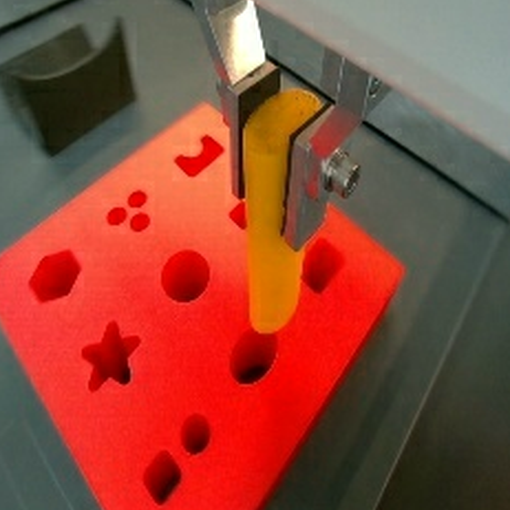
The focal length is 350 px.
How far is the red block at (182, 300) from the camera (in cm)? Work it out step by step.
True size: about 22.6 cm
Edge pixels: (95, 186), (297, 451)
Apparent size = sqrt((297 - 95)^2 + (451 - 186)^2) = 333 px
Depth = focal length * true size / apparent size = 350 * 22.6 / 333 = 23.8 cm
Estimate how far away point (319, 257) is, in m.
0.282
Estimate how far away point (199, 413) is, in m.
0.211
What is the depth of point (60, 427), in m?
0.204
